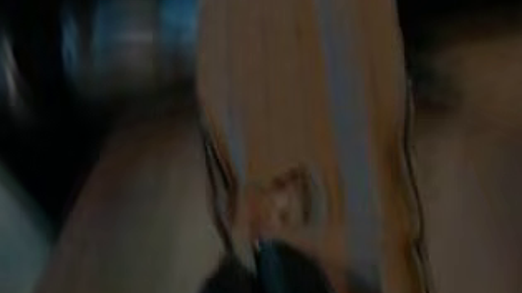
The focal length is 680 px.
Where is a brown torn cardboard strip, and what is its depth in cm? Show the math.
Pixel: (302, 81)
Endpoints: (213, 199), (412, 170)
Size in pixels = sqrt((412 - 213)^2 + (199 - 170)^2) = 201 px
Actual size ≈ 3.8 cm
Distance = focal length * actual size / size in pixels = 680 * 3.8 / 201 = 12.9 cm
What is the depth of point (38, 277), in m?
0.414
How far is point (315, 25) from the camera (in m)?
0.140
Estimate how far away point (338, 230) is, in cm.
11.8
